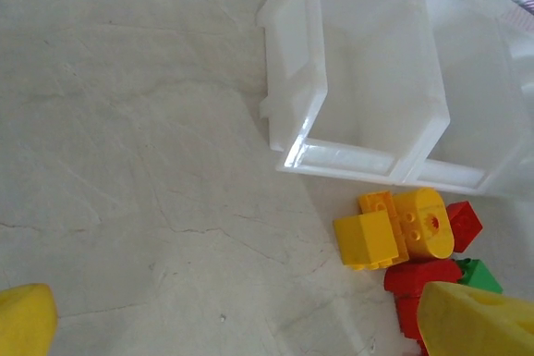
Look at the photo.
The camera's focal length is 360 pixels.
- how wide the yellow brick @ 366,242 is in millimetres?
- 43 millimeters.
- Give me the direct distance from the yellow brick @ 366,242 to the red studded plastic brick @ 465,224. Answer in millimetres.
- 143 millimeters.
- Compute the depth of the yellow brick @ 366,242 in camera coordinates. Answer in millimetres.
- 279 millimeters.
